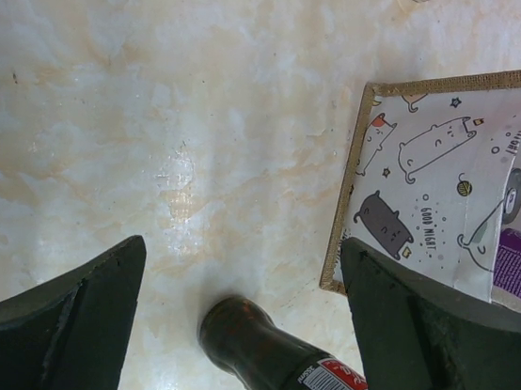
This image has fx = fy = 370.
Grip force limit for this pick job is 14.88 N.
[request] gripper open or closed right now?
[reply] The gripper is open.
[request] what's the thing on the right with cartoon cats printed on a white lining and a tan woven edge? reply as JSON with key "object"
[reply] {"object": "fabric storage bin"}
[request] Give the distance from the end effector fingertips to the dark cola bottle @ column 255, row 345. (in centimetres) Digits only.
[reply] 14.3
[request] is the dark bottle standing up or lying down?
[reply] lying down
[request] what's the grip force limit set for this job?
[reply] The grip force limit is 14.88 N.
